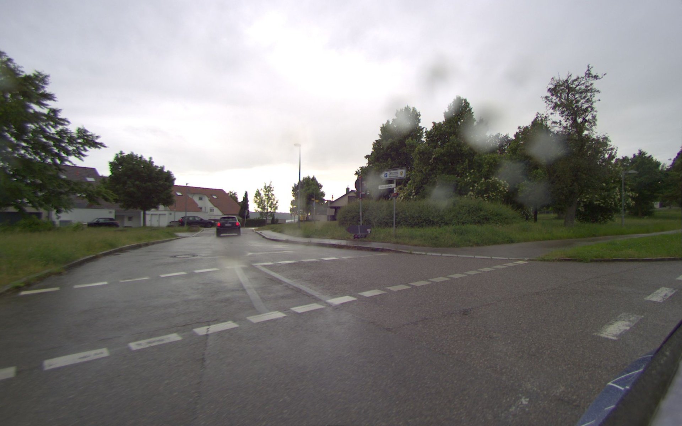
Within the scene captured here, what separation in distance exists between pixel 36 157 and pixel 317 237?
14804 mm

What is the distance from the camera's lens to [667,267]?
31.0 ft

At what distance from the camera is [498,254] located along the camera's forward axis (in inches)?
444

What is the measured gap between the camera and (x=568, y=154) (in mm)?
19582

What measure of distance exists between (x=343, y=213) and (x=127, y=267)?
15.4 meters

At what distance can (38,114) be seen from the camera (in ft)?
54.7

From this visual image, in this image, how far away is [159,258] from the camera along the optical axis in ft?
29.7

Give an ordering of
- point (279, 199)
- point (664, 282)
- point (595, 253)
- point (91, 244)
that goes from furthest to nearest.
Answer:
1. point (279, 199)
2. point (595, 253)
3. point (91, 244)
4. point (664, 282)

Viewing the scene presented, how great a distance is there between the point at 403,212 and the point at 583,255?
8.59 metres

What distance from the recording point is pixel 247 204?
189 feet

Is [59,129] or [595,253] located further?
[59,129]

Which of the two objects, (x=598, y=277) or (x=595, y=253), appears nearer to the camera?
(x=598, y=277)

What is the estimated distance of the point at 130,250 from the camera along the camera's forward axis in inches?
446

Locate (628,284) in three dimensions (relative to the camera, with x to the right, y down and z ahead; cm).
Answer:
(594, 148, 717)

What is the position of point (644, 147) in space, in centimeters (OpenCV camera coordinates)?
(4456, -857, 5098)

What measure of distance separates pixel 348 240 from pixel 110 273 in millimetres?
8807

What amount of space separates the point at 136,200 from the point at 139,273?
109ft

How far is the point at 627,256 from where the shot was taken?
1074 cm

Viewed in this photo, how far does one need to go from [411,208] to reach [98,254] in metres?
13.9

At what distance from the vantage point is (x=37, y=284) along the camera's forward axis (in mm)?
6452

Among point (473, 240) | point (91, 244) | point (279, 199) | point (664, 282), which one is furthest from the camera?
point (279, 199)

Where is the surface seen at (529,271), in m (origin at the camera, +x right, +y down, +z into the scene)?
(4.61, 1.44, 8.44)

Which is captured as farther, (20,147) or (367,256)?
(20,147)
